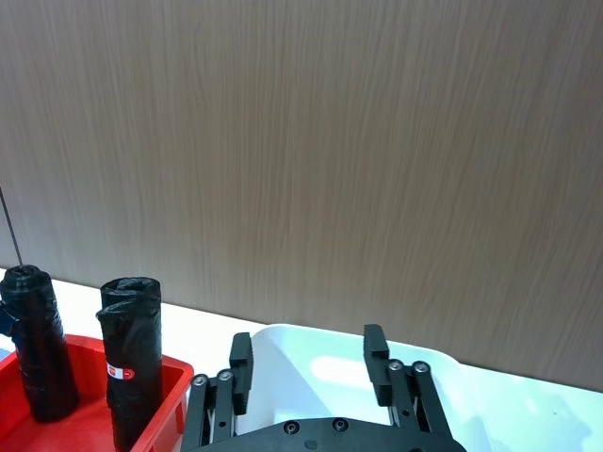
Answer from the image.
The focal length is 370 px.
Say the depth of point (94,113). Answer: 46.1cm or so.
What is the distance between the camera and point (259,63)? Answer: Its depth is about 39.1cm.
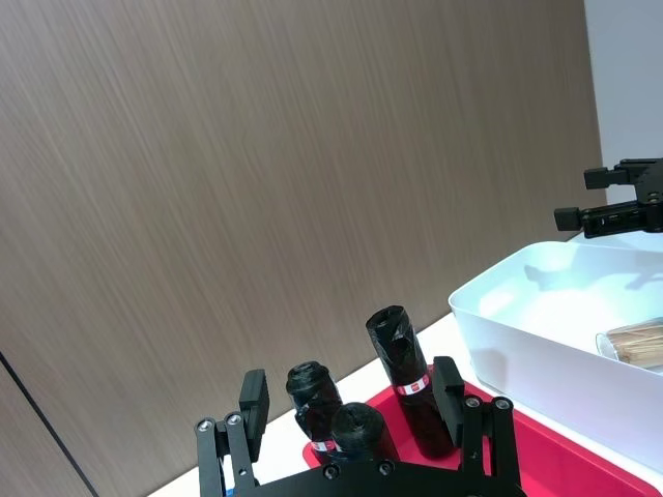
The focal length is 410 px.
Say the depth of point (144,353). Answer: 48.5cm or so.
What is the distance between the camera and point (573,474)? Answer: Its depth is about 32.1cm.
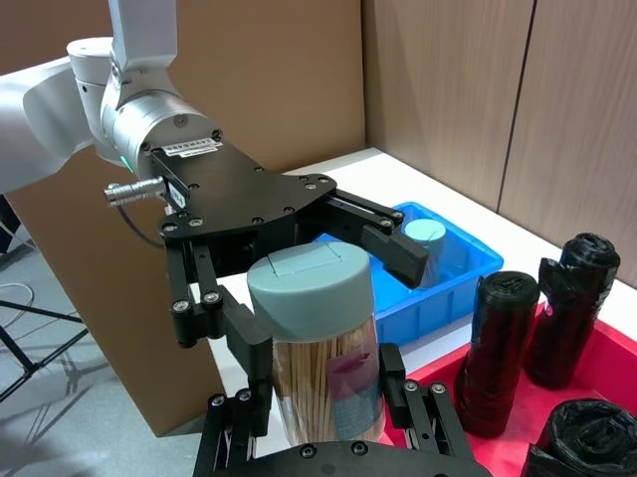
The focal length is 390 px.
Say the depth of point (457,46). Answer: 61.0cm or so.
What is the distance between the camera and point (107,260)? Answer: Its depth is about 76.5cm.
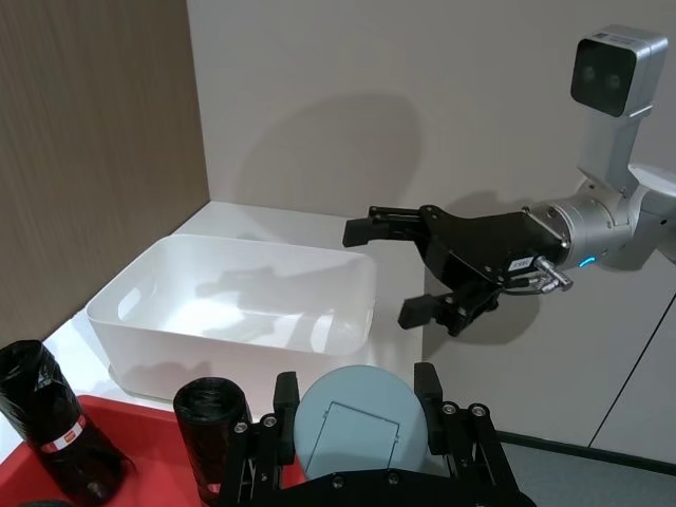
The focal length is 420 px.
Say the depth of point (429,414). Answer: 15.9cm or so.
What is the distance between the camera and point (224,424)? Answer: Its depth is about 26.6cm.
